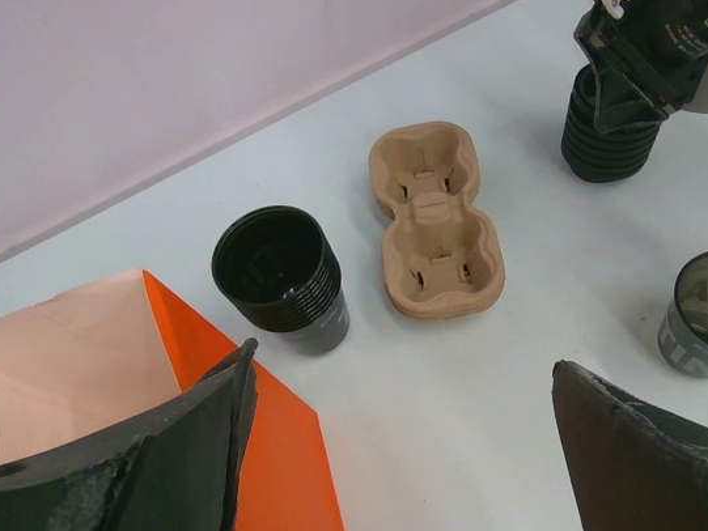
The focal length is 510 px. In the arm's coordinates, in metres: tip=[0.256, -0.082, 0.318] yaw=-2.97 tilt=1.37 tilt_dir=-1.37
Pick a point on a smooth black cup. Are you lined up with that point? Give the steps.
Smooth black cup: pixel (276, 271)
Where the gripper would land if it went straight down: (459, 508)
Error right in the image: about -0.144 m
Error up in the image: about 0.186 m
Image right, in the arm's axes = (cos(yaw), sin(yaw)) = (cos(-2.97), sin(-2.97)) = (-0.985, -0.171)
Image up, in the arm's axes = (-sin(yaw), cos(yaw)) = (0.171, -0.985)
Move = error right * image right + error up * image up = -0.144 * (-0.985, -0.171) + 0.186 * (0.171, -0.985) = (0.174, -0.159) m
New position = tip + move = (0.256, -0.082) + (0.174, -0.159) = (0.430, -0.241) m
Distance to move = sqrt(0.174^2 + (-0.159)^2) = 0.236 m
Lined up (within 0.02 m)? 0.236 >= 0.02, so no
